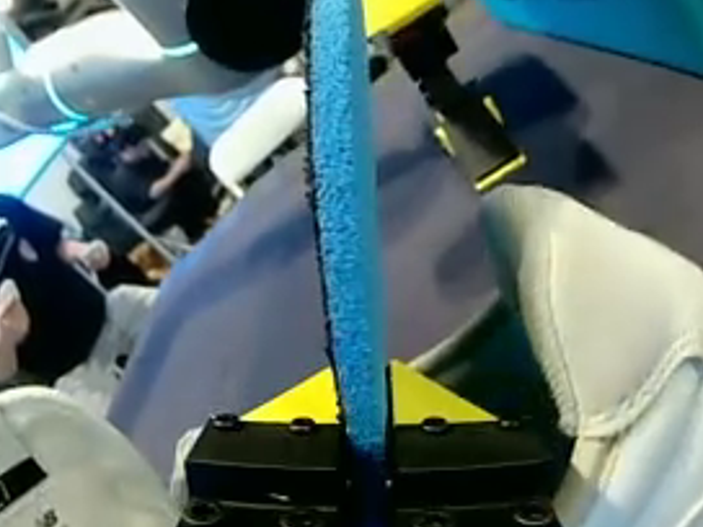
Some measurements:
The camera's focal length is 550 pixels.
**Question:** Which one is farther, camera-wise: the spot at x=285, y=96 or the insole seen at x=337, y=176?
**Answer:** The spot at x=285, y=96, it's more distant.

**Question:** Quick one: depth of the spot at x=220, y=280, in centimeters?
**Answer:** 66.1 centimeters or so.

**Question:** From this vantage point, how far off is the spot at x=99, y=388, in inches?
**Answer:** It's roughly 64.8 inches from the lens.

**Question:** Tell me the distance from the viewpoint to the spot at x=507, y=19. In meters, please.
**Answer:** Its depth is about 0.496 meters.

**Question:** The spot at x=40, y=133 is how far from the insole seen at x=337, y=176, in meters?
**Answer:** Roughly 0.567 meters in a straight line.

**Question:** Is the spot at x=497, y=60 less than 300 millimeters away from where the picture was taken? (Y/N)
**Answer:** N.

